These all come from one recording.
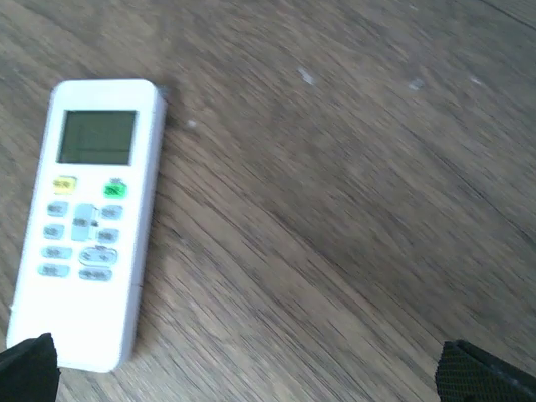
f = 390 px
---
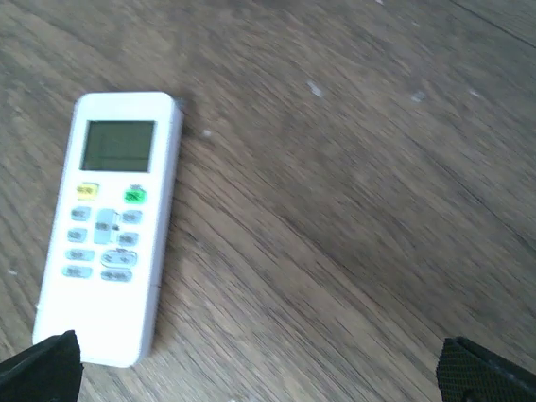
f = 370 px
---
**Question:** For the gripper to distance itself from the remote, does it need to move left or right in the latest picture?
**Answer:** right

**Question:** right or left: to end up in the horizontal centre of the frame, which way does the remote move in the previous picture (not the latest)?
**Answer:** right

